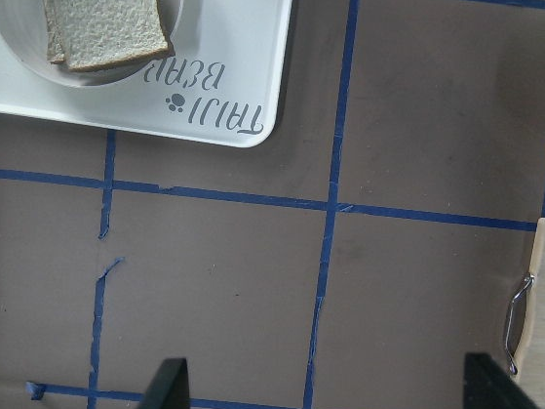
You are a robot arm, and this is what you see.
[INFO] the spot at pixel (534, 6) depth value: 46 cm
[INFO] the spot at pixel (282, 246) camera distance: 50 cm
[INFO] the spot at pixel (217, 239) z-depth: 50 cm
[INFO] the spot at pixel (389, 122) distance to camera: 48 cm
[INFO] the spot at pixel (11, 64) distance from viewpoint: 49 cm
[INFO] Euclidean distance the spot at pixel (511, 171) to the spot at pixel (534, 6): 17 cm
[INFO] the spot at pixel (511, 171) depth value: 48 cm
